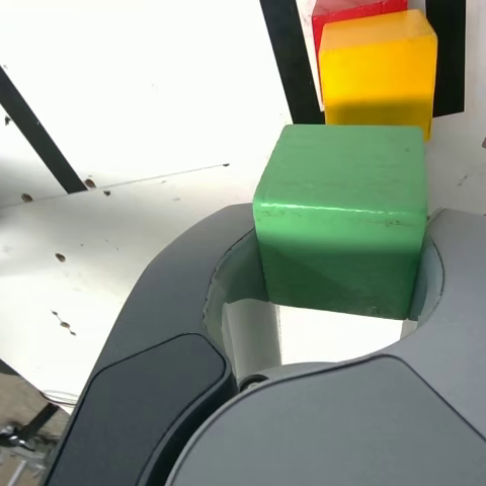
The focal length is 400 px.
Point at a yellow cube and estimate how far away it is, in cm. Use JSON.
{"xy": [379, 58], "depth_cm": 13.7}
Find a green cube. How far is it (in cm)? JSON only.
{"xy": [340, 203], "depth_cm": 9.1}
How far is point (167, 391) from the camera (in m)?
0.067
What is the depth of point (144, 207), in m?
0.307
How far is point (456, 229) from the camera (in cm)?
9.3
